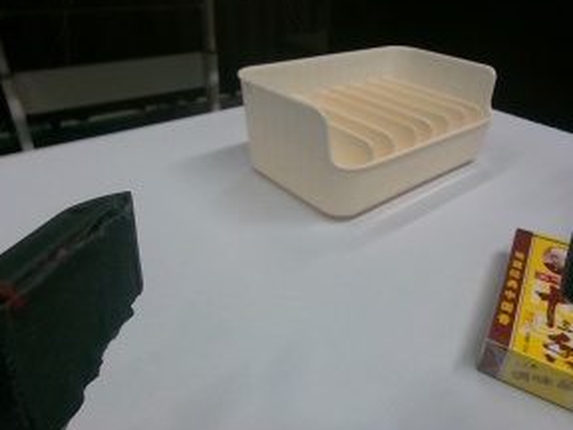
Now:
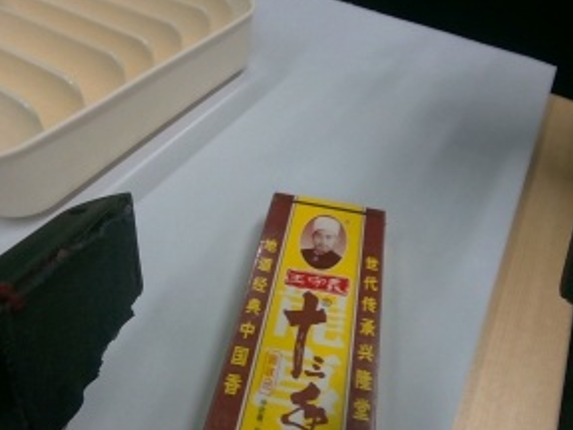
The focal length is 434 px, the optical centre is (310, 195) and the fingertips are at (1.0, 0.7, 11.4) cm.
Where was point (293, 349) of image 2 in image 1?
[546, 312]
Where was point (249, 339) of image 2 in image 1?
[512, 300]
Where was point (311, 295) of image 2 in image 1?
[555, 288]
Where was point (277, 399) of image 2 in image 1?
[538, 334]
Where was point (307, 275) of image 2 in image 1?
[550, 276]
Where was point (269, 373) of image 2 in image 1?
[530, 320]
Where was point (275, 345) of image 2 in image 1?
[532, 307]
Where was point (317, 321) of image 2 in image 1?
[562, 302]
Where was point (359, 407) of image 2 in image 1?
out of view
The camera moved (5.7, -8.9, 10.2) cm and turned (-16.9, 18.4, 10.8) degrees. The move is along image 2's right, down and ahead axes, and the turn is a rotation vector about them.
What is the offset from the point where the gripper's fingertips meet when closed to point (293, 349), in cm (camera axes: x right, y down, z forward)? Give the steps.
Match in image 1: (546, 312)
Lens distortion: small
Without the rotation = (546, 312) rotated by (16.9, -18.4, -10.8) degrees = (388, 148)
Shift in y = 148 - 349 = -201 px
Pixels from centre = 148 - 195 = -47 px
Depth = (focal length * move down - pixels from centre * move ahead) / shift = (434 * (-8.9) - (-47) * 10.2) / (-201) = (-3862.6 - (-479.4)) / (-201) = -3383.2 / (-201) = 16.8 cm
Right of the camera = (x - centre x) * depth / focal length = (293 - 310) * 16.8 / 434 = -0.7 cm
Down from the camera = (y - centre y) * depth / focal length = (349 - 195) * 16.8 / 434 = 6.0 cm
Offset = (right, down, depth) - fingertips = (-0.7, 6.0, 16.8) - (1.0, 0.7, 11.4) = (-1.7, 5.3, 5.4) cm
Between the fingers? no
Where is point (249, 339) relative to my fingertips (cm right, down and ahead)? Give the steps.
Match in image 1: (512, 300)
Lens distortion: small
Without the rotation = (512, 300) rotated by (16.9, -18.4, -10.8) degrees = (361, 143)
Shift in y = 143 - 339 = -196 px
Pixels from centre = 143 - 195 = -52 px
Depth = (focal length * move down - pixels from centre * move ahead) / shift = (434 * (-8.9) - (-52) * 10.2) / (-196) = (-3862.6 - (-530.4)) / (-196) = -3332.2 / (-196) = 17.0 cm
Right of the camera = (x - centre x) * depth / focal length = (249 - 310) * 17.0 / 434 = -2.4 cm
Down from the camera = (y - centre y) * depth / focal length = (339 - 195) * 17.0 / 434 = 5.6 cm
Offset = (right, down, depth) - fingertips = (-2.4, 5.6, 17.0) - (1.0, 0.7, 11.4) = (-3.4, 4.9, 5.6) cm
Between the fingers? no
